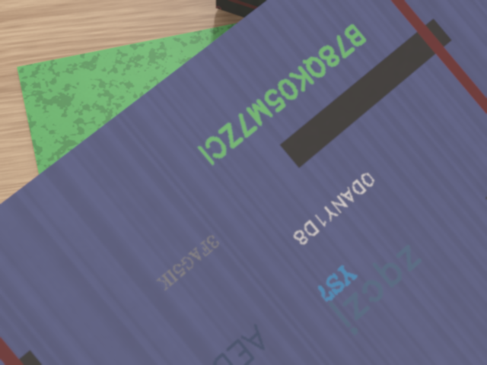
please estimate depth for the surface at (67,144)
In this image, the depth of the surface at (67,144) is roughly 38.5 centimetres.
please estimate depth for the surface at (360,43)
In this image, the depth of the surface at (360,43) is roughly 18.6 centimetres.
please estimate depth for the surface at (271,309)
In this image, the depth of the surface at (271,309) is roughly 17.2 centimetres.
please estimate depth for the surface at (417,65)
In this image, the depth of the surface at (417,65) is roughly 18.7 centimetres.
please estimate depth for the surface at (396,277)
In this image, the depth of the surface at (396,277) is roughly 17.8 centimetres.
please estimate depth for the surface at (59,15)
In this image, the depth of the surface at (59,15) is roughly 42.0 centimetres.
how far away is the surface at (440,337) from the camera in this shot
The camera's distance to the surface at (440,337) comes out to 17.8 centimetres.
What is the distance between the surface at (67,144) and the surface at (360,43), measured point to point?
The distance from the surface at (67,144) to the surface at (360,43) is 21.8 centimetres.
